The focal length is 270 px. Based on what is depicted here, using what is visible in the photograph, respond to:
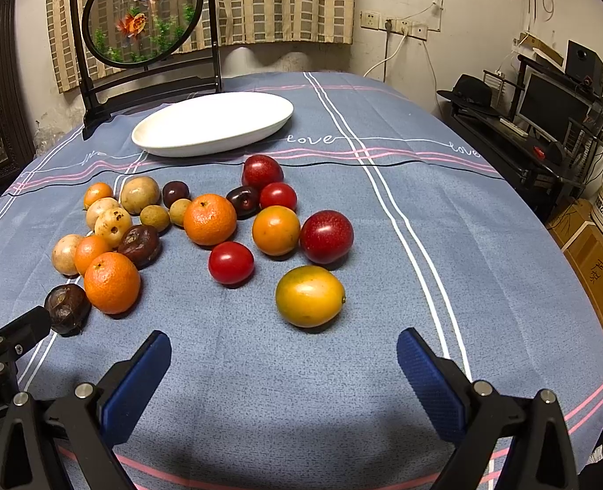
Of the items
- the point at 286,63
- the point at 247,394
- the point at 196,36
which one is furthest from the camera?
the point at 286,63

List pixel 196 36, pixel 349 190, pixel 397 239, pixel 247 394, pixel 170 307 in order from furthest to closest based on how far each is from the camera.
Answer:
1. pixel 196 36
2. pixel 349 190
3. pixel 397 239
4. pixel 170 307
5. pixel 247 394

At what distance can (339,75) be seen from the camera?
2.072ft

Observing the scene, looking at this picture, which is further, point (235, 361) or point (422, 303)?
point (422, 303)

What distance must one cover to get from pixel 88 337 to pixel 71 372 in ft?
0.107

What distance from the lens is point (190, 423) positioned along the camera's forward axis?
11.7 centimetres

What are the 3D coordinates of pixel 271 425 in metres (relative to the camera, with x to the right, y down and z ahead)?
(-0.015, 0.097, 0.121)

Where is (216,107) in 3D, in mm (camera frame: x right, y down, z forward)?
(-157, -262, 446)

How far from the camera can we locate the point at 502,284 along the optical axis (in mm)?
188

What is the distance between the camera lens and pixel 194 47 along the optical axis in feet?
2.652

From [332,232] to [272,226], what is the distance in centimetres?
4.3

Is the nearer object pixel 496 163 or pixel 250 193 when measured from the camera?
pixel 250 193

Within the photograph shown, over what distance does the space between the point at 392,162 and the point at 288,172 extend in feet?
0.424

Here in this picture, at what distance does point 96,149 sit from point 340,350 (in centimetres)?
52.1

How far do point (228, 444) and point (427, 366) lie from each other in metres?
0.108

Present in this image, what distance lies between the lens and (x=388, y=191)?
27.7 cm

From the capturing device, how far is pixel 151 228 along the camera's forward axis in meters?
0.205

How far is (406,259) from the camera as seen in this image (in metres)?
0.209

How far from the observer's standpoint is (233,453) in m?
0.108

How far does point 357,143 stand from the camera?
1.127ft

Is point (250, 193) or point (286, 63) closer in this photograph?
point (250, 193)

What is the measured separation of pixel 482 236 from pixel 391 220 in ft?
0.325

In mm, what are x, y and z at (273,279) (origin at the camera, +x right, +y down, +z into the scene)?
(-20, 25, 195)
